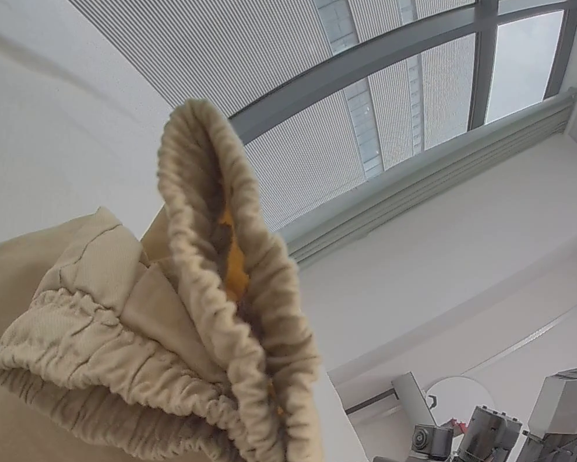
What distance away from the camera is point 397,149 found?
6.227 ft

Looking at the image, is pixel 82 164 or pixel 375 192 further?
pixel 375 192

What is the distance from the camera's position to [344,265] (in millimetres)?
2101

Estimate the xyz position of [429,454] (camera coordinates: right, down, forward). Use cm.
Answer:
(14.7, 21.1, 22.8)

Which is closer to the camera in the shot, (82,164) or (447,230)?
(82,164)

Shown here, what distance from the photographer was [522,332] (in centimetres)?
205.3

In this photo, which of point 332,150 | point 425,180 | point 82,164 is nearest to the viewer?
point 82,164

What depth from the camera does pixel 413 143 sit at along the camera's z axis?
75.22 inches

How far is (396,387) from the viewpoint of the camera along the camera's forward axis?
6.473 ft

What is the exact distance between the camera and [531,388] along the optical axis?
1847mm

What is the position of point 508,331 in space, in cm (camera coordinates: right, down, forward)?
(185.8, 72.0, 209.6)

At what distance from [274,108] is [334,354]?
149.2cm

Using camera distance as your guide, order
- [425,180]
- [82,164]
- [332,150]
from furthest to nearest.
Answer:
[425,180], [332,150], [82,164]

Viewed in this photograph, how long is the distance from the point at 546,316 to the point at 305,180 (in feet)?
7.563

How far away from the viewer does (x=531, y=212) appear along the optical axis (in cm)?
184.0

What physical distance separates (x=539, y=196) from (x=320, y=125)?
1.674m

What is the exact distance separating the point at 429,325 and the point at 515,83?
172.7 centimetres

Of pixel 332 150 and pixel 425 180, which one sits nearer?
pixel 332 150

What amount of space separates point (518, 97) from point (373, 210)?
1.344 meters

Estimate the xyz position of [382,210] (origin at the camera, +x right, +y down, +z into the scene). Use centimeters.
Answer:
(62.2, -14.9, 202.2)

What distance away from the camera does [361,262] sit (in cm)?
207.5

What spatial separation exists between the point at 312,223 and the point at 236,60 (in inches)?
39.02

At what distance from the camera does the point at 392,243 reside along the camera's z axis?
6.766 ft
